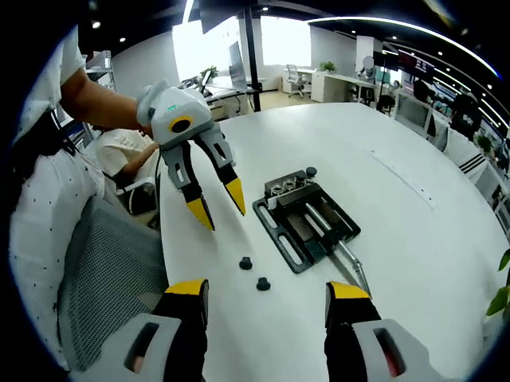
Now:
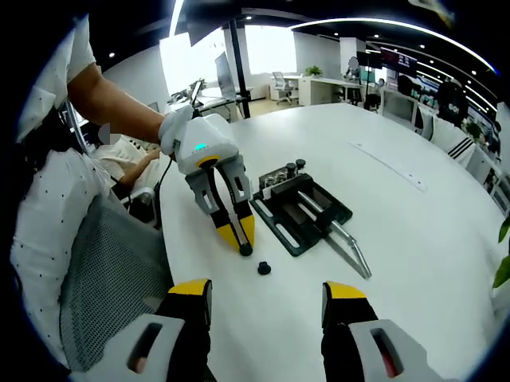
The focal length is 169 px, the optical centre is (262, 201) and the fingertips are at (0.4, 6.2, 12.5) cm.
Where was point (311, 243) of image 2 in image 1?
[315, 261]
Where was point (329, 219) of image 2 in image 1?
[336, 237]
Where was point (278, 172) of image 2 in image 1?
[286, 179]
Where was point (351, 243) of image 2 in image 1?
[356, 267]
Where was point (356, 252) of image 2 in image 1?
[360, 276]
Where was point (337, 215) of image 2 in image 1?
[345, 234]
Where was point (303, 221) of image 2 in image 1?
[308, 238]
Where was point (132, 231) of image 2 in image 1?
[129, 233]
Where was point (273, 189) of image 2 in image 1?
[280, 199]
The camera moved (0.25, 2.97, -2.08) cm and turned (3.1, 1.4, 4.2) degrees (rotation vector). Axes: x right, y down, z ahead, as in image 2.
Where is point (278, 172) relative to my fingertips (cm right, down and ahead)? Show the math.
Same point in image 1: (286, 179)
Lens distortion: small
Corrected for the turn = (286, 179) rotated by (-3.1, -1.4, -4.2) degrees = (280, 187)
Shift in y = 187 - 172 = 15 px
Pixels from centre = 187 - 201 = -14 px
Depth = (focal length * move down - pixels from centre * move ahead) / shift = (169 * 2.97 - (-14) * (-2.08)) / 15 = (501.93 - 29.12) / 15 = 472.81 / 15 = 31.5 cm
Right of the camera: about 3.1 cm
Down from the camera: about -5.5 cm
Offset = (right, down, depth) - fingertips = (3.1, -5.5, 31.5) - (0.4, 6.2, 12.5) = (2.7, -11.7, 19.0) cm
Is that point where the fingertips would close? no
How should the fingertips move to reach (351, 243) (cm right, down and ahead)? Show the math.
Same point in image 1: (356, 267)
Lens distortion: too large to triangulate
Estimated depth: about 20.8 cm
Right of the camera: about 12.4 cm
Down from the camera: about 6.0 cm
Offset = (right, down, depth) - fingertips = (12.4, 6.0, 20.8) - (0.4, 6.2, 12.5) = (12.0, -0.2, 8.3) cm
Is that point where the fingertips would close? no
